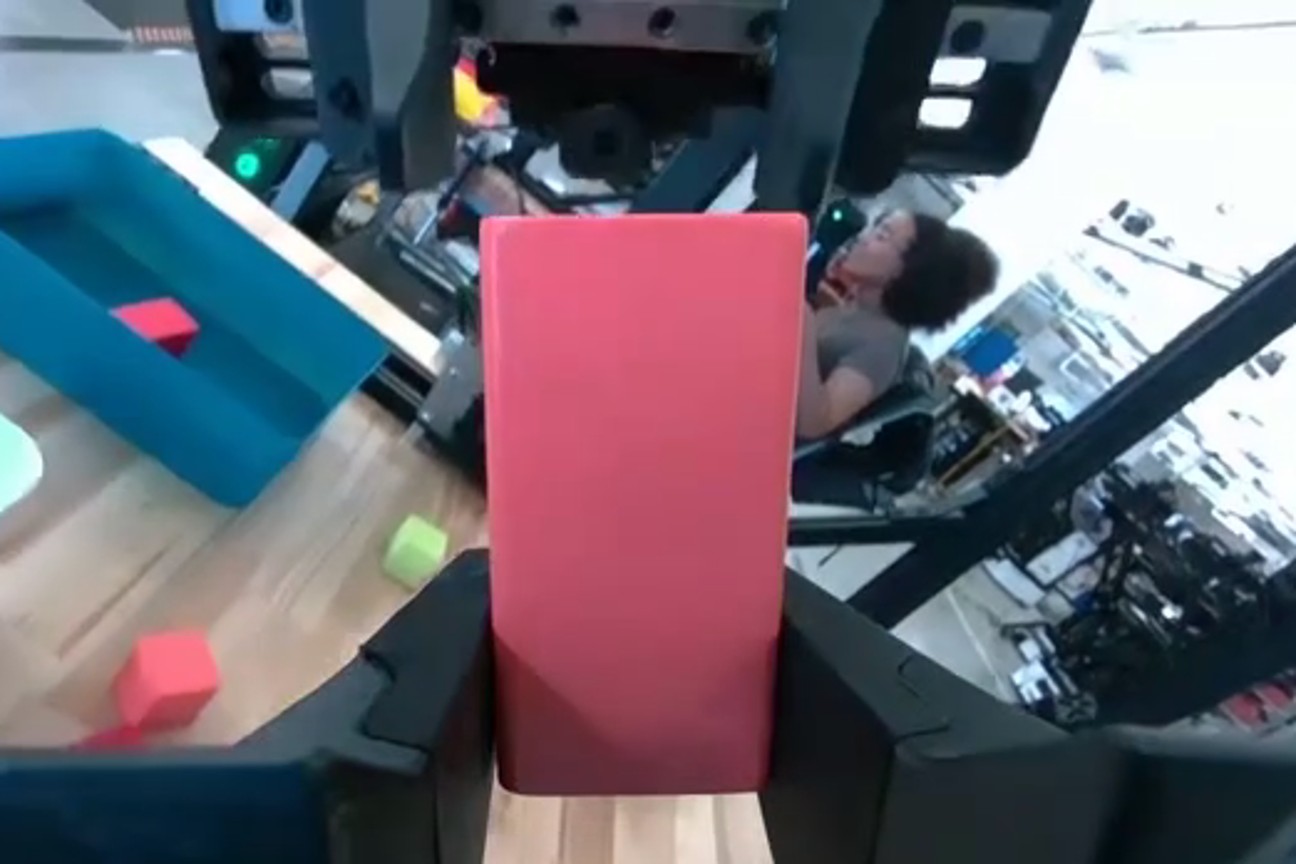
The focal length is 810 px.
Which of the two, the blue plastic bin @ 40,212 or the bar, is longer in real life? the blue plastic bin
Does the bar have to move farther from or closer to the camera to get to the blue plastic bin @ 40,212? farther
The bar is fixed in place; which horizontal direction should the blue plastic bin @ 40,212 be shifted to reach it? right
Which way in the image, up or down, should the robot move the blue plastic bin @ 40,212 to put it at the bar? down
